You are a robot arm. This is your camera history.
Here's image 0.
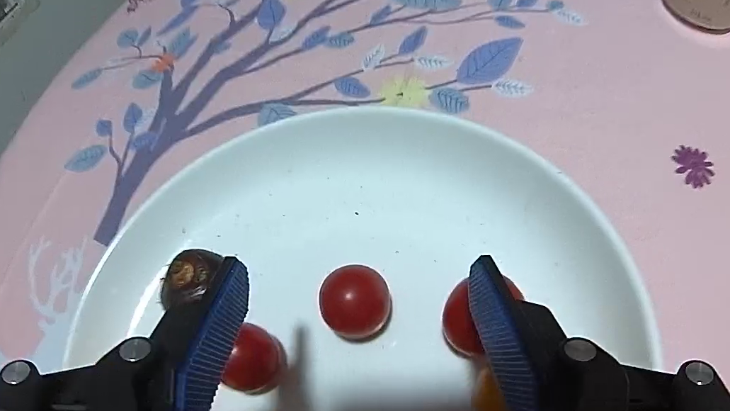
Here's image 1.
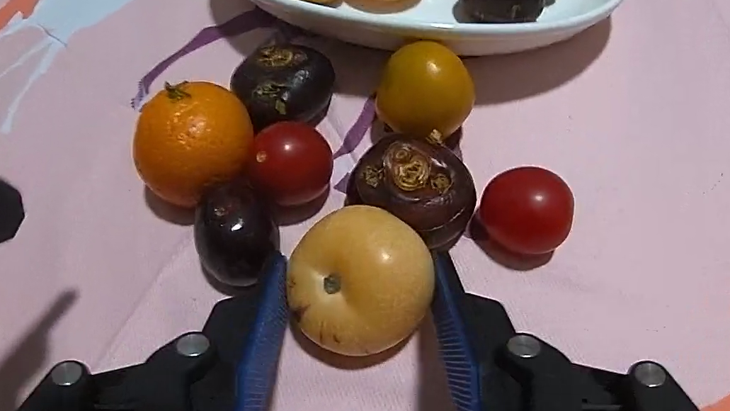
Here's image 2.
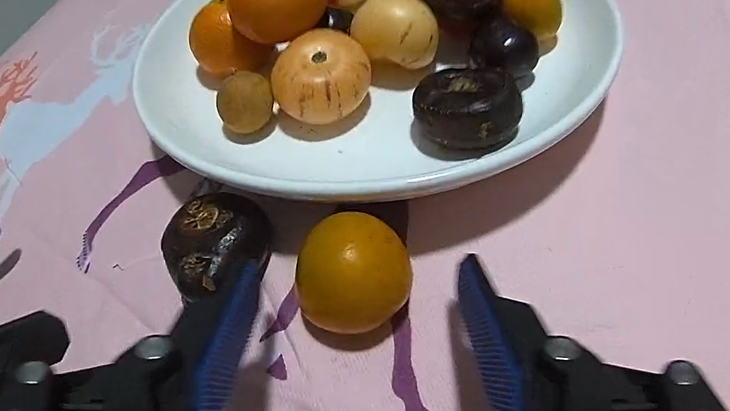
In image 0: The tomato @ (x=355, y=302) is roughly 2.9 centimeters across.
